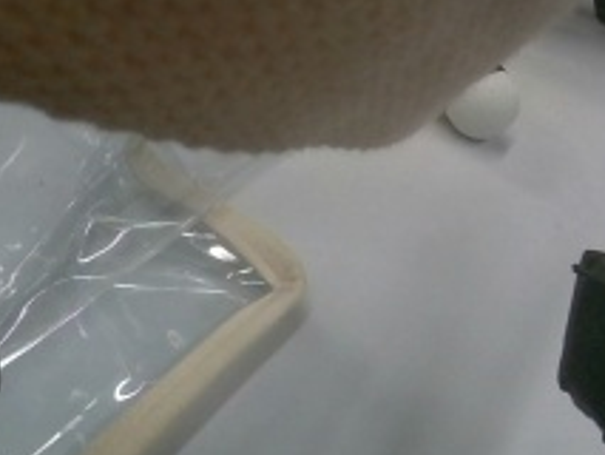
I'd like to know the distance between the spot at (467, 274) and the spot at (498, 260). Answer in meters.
0.015 meters
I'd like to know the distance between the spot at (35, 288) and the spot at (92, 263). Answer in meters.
0.017 meters
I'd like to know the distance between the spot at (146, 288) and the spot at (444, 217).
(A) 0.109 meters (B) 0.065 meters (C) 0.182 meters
(A)
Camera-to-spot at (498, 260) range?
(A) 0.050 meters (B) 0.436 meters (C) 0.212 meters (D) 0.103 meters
(C)
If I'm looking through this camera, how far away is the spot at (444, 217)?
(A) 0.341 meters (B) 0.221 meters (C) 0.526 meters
(B)
